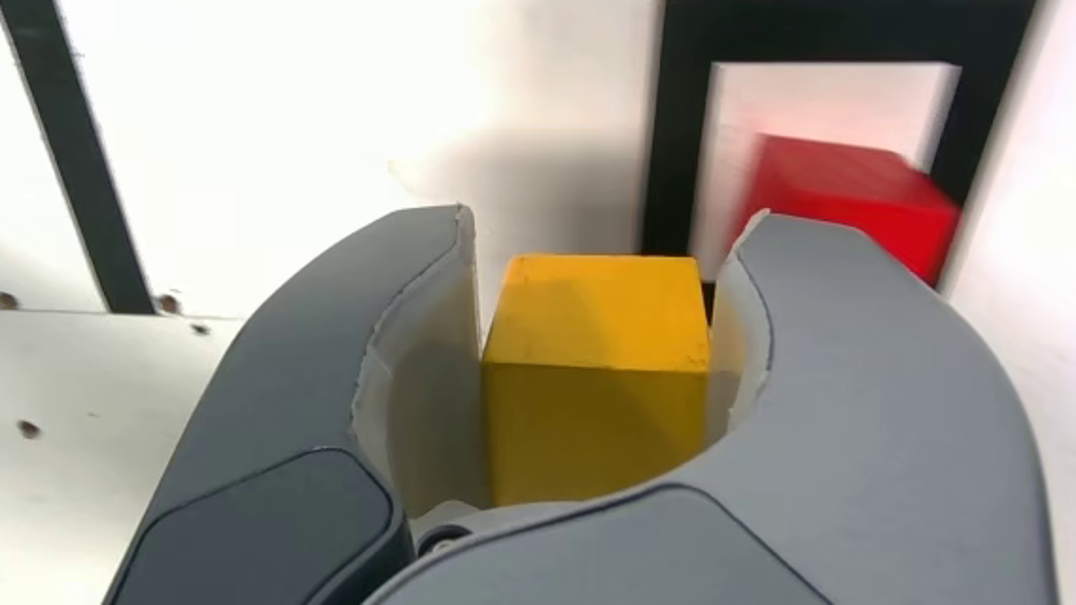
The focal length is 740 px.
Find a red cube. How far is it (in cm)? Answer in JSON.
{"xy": [848, 197], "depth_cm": 18.0}
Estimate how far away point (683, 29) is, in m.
0.20
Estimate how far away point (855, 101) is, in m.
0.20
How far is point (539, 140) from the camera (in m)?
0.22
